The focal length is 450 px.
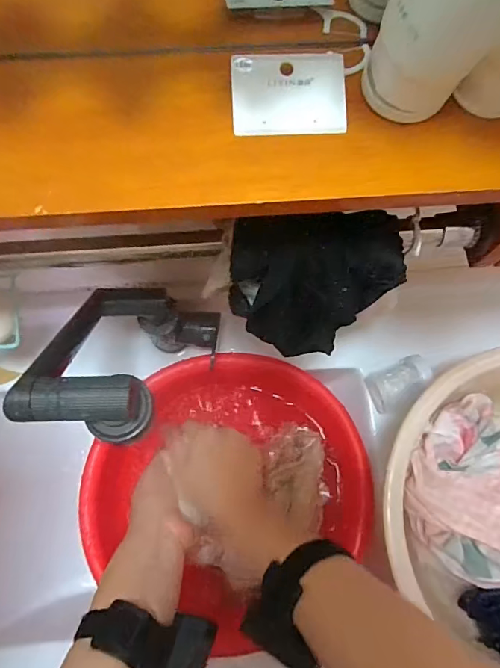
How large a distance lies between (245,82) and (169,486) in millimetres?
397

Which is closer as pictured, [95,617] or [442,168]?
[442,168]

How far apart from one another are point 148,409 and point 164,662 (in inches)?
7.83

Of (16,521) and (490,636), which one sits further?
(16,521)

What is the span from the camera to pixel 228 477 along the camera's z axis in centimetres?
44.3

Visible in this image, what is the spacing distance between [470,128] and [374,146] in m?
0.049

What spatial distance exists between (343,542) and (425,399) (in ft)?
0.708

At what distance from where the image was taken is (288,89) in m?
0.214

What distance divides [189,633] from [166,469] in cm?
16.8

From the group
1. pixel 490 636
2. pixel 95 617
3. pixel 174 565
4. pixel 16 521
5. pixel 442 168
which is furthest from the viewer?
pixel 16 521

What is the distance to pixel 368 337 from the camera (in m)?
0.582

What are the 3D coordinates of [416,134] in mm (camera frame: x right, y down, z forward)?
(80, -96, 215)

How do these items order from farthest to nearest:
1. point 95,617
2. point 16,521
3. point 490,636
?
point 16,521 → point 490,636 → point 95,617

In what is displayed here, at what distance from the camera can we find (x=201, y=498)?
0.443 m

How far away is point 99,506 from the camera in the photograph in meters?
0.499

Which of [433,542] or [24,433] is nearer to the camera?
[433,542]

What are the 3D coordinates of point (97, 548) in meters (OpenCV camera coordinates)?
(-0.165, 0.232, 0.485)

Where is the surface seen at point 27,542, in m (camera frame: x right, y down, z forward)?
(-0.282, 0.264, 0.567)

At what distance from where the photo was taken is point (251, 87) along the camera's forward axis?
0.213 meters

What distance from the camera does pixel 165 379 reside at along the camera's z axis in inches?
21.27

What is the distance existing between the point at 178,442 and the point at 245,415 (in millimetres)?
164

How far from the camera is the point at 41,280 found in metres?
0.473

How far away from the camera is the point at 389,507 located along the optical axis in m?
0.430
